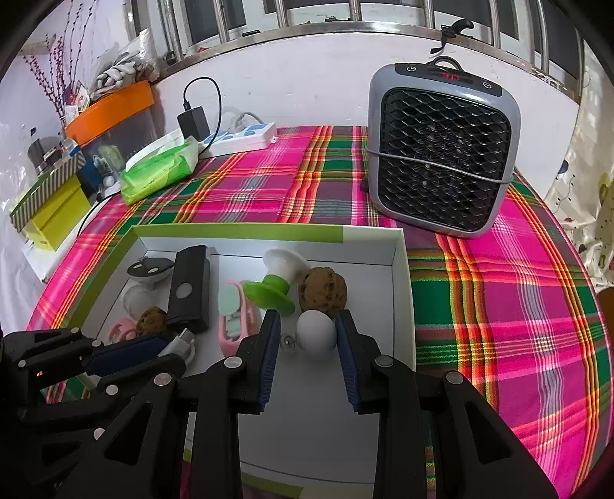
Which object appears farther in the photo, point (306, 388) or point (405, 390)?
point (306, 388)

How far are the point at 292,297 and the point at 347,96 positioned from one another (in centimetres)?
41.3

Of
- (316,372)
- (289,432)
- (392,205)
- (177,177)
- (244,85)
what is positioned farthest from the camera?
(244,85)

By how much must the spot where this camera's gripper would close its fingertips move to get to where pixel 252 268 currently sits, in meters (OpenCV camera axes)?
(-0.041, -0.028, 0.045)

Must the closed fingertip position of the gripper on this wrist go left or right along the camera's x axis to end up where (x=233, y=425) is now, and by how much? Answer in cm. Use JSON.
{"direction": "left", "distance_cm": 2.2}

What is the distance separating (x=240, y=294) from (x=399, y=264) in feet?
0.318

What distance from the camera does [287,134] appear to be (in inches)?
15.25

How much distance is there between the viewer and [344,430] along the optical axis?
0.095 meters

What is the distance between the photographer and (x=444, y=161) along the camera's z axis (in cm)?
13.1

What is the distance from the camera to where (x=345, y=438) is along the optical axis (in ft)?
0.303

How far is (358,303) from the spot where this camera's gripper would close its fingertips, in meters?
0.037

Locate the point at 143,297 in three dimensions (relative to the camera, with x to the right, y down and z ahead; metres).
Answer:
(-0.121, 0.030, 0.146)

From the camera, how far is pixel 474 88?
88 millimetres

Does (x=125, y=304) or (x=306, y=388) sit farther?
(x=125, y=304)

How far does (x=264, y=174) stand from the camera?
284mm

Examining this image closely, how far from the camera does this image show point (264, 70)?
36.0cm

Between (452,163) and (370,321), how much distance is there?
0.390ft

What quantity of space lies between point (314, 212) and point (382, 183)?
70mm

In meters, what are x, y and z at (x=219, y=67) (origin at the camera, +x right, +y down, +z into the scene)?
(-0.186, -0.412, 0.363)

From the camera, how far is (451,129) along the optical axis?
0.372ft

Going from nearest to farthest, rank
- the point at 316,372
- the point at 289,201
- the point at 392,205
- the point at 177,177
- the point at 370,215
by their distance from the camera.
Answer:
the point at 316,372 → the point at 392,205 → the point at 370,215 → the point at 289,201 → the point at 177,177

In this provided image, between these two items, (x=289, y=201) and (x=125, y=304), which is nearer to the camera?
(x=125, y=304)

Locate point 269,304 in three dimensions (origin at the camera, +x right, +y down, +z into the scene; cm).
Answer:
(-2.0, 2.6, 12.9)

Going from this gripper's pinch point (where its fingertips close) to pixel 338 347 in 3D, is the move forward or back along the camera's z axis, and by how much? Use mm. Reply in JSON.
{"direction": "back", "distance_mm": 26}

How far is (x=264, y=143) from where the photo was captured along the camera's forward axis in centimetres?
34.1

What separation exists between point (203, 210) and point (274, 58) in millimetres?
356

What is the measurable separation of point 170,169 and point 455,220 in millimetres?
353
